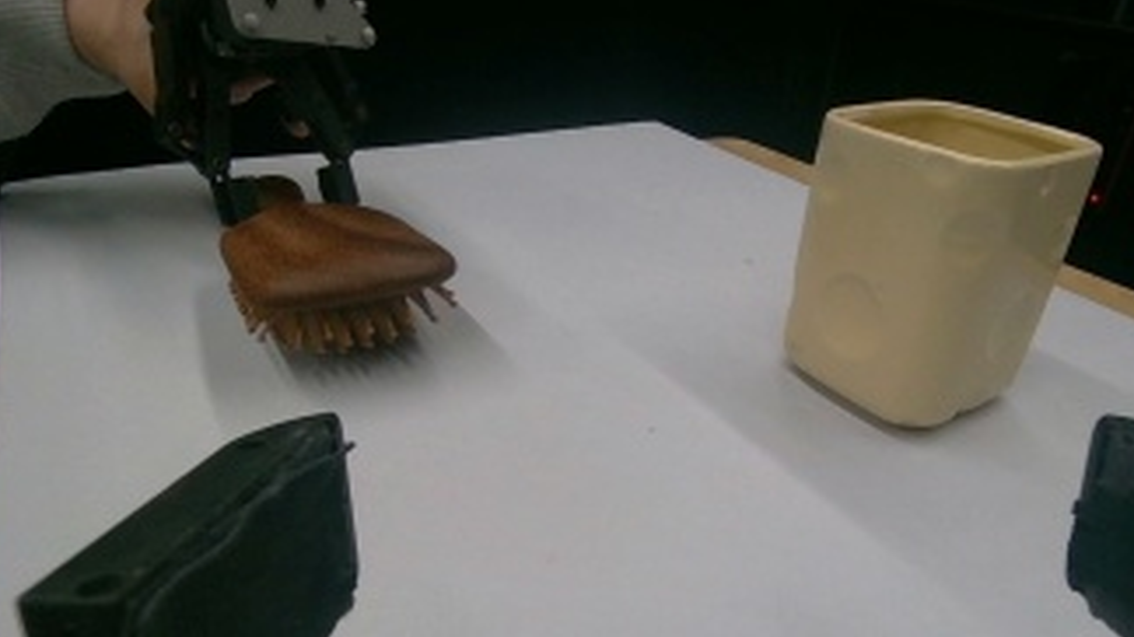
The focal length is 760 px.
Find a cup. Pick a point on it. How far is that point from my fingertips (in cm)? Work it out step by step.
Where the fingertips would meet: at (702, 450), depth ~ 11.2 cm
Cup: at (950, 187), depth ~ 24.7 cm
Forward = object depth - fingertip depth = 24.7 - 11.2 = 13.5 cm
Right of the fingertips ~ 9.2 cm
Down from the fingertips ~ -7.6 cm
Straight-line distance = sqrt(forward**2 + right**2 + down**2) = sqrt(13.5**2 + 9.2**2 + (-7.6)**2) = 18.0 cm
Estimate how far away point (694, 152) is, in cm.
63.4
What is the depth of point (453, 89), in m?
1.212
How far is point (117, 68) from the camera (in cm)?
38.7
